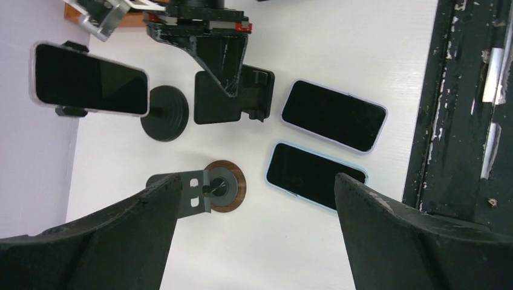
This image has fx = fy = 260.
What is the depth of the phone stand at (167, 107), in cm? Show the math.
Real size ≈ 10.8 cm
Endpoints: (157, 139), (175, 87)
Apparent size = √((175 − 157)² + (139 − 87)²) = 55 px
Distance = focal length × real size / apparent size = 260 × 10.8 / 55 = 51.1 cm
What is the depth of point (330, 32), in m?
0.408
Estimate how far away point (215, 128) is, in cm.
48.0
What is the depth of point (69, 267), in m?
0.061
